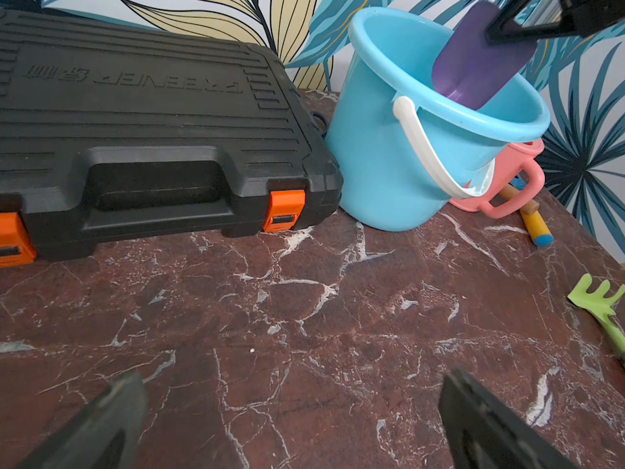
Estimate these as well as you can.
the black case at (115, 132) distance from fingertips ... 25.8 centimetres
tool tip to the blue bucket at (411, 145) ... 22.1 centimetres
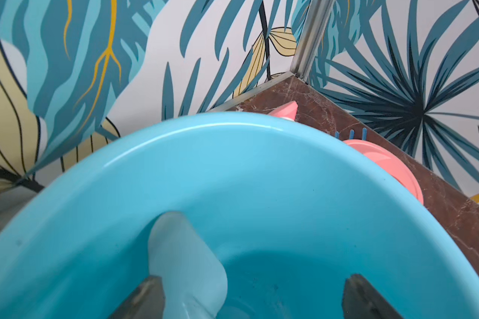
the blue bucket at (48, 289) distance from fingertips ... 9.0 centimetres
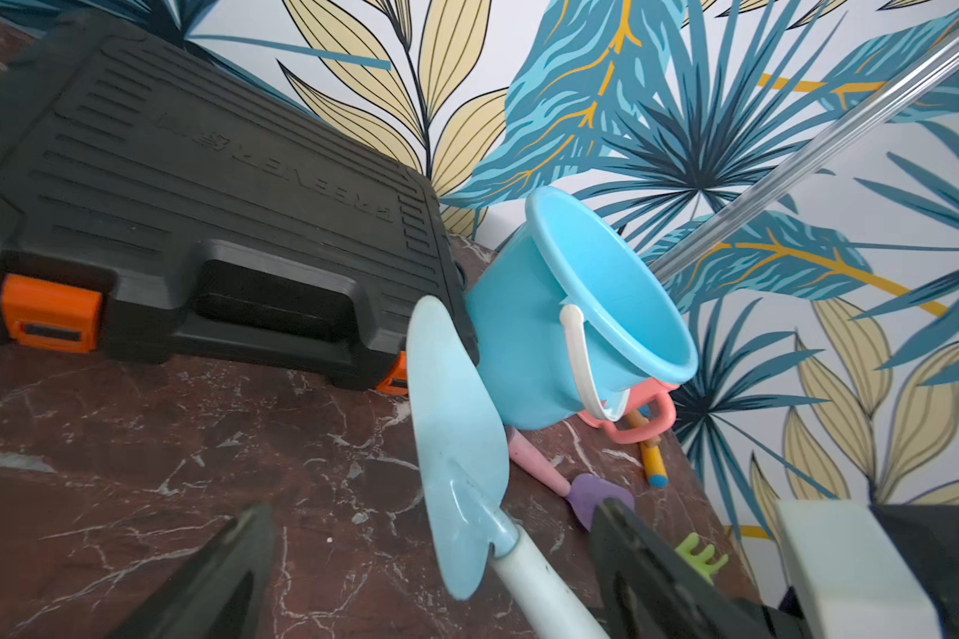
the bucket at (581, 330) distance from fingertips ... 22.1 centimetres
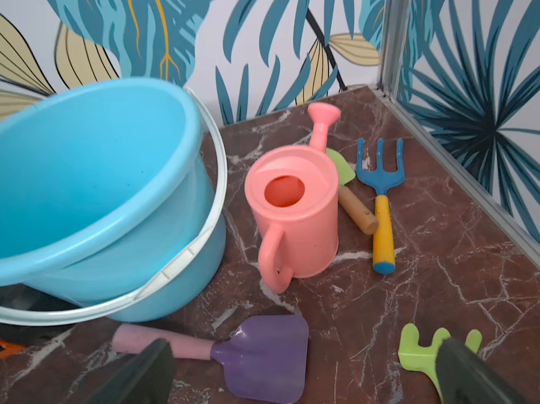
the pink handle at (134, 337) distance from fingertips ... 27.3 centimetres
